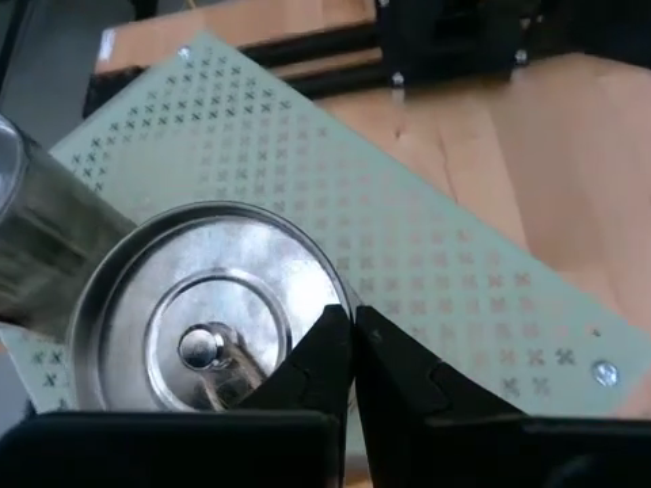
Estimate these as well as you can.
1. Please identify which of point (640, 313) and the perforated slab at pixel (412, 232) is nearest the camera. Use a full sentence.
Comparing point (640, 313) with the perforated slab at pixel (412, 232), the nearer to the camera is the perforated slab at pixel (412, 232).
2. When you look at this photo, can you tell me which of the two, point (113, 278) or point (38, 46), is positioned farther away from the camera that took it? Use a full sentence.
Comparing point (38, 46) and point (113, 278), the more distant object is point (38, 46).
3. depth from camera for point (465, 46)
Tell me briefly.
The camera is separated from point (465, 46) by 385 millimetres.
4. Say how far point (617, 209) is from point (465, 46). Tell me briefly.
The Euclidean distance from point (617, 209) to point (465, 46) measures 181 millimetres.
